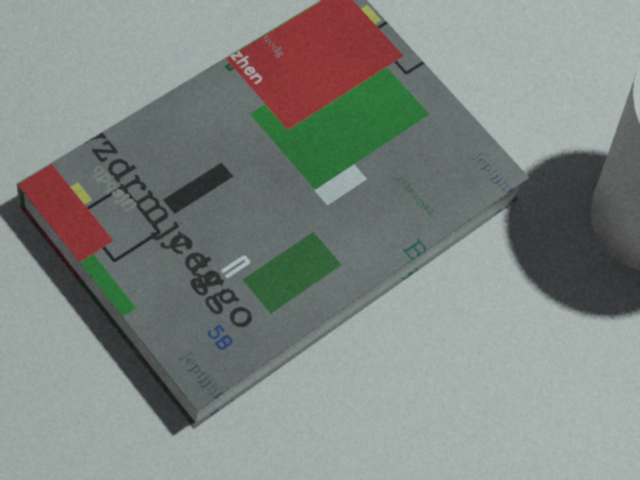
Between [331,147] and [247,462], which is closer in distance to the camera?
[247,462]

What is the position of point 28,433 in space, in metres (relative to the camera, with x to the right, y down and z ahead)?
(-0.128, 0.085, 0.689)

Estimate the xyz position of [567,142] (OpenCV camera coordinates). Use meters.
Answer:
(0.125, -0.049, 0.793)

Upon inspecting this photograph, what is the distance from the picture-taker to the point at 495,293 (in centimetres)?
75.0

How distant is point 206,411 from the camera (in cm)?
69.7

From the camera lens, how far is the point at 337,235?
28.59 inches

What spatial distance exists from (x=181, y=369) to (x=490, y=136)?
0.19 metres

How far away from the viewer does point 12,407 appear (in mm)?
694

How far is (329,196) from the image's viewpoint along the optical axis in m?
0.73

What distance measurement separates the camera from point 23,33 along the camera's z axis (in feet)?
2.56

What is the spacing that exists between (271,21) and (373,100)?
0.258 feet

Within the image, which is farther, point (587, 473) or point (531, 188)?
point (531, 188)

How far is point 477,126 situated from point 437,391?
0.13 metres

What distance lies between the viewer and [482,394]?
0.73 meters

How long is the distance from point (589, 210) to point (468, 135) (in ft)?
0.24

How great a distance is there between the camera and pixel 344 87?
0.76 m
